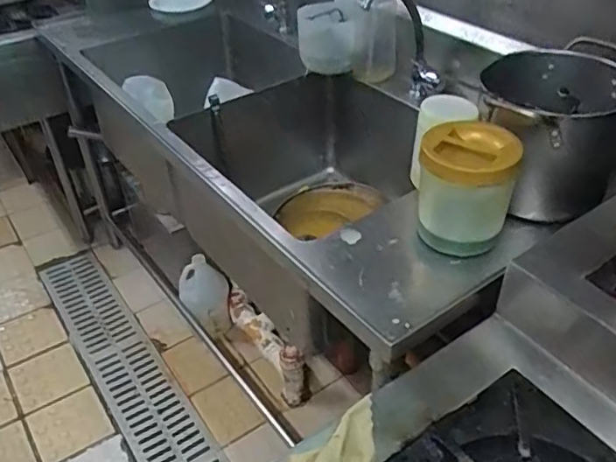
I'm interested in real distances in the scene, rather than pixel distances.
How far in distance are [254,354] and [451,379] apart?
3.596 feet

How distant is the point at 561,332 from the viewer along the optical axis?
2.539 feet

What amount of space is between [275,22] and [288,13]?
0.042 m

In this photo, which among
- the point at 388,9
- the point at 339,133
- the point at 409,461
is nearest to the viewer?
the point at 409,461

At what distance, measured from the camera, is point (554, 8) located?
3.825ft

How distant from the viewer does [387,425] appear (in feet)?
2.319

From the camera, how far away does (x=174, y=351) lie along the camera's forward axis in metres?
1.827

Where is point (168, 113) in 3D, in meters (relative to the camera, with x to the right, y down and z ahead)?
(-0.395, -0.333, 1.667)

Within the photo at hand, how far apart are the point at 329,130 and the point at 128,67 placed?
1.289 meters

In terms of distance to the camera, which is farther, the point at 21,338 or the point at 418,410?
the point at 21,338

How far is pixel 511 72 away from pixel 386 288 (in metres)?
0.431

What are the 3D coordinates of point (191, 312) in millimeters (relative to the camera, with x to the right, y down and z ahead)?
(-355, 249, 1792)

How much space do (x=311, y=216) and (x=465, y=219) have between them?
565mm

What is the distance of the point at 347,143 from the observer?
5.298 feet

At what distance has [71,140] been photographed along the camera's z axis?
1.968 meters

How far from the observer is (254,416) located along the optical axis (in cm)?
165.2

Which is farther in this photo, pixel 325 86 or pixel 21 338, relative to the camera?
pixel 21 338

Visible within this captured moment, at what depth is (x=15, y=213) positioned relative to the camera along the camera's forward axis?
8.506 ft

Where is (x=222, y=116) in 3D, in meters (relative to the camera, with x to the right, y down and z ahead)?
(-0.195, -0.261, 1.348)

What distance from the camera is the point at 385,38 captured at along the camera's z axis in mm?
1250

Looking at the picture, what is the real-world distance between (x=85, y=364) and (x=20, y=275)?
504 mm

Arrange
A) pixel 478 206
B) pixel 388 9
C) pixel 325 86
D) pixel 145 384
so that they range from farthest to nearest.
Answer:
pixel 145 384
pixel 325 86
pixel 388 9
pixel 478 206

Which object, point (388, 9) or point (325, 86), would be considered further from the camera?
point (325, 86)
